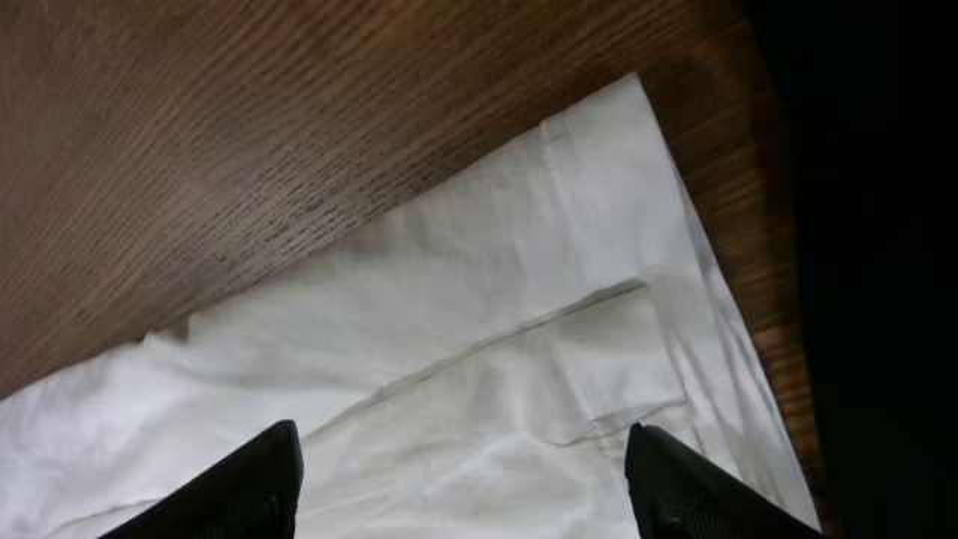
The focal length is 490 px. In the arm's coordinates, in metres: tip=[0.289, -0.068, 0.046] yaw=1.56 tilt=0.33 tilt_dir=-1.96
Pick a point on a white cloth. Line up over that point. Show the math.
White cloth: at (514, 322)
Where the gripper would land: (527, 340)
Error right in the image ≈ -0.004 m
Error up in the image ≈ 0.005 m
Image right, in the arm's axes = (cos(yaw), sin(yaw)) = (cos(1.56), sin(1.56)) = (0.011, 1.000)
Image up, in the arm's axes = (-sin(yaw), cos(yaw)) = (-1.000, 0.011)
Move = error right * image right + error up * image up = -0.004 * (0.011, 1.000) + 0.005 * (-1.000, 0.011) = (-0.005, -0.004) m
New position = tip + move = (0.289, -0.068) + (-0.005, -0.004) = (0.284, -0.072) m
Length of the move = sqrt((-0.005)^2 + (-0.004)^2) = 0.006 m
Lined up before the move (within 0.02 m)? 0.006 < 0.02, so yes
